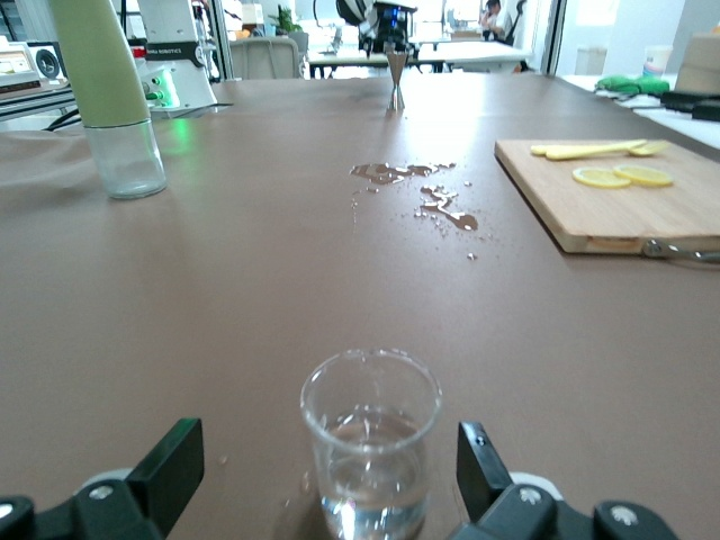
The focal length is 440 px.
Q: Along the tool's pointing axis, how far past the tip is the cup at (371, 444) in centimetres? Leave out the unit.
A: 3.3
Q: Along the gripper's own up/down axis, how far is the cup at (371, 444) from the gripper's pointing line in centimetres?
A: down: 2.4
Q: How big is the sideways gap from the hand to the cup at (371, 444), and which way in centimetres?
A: right: 1.5
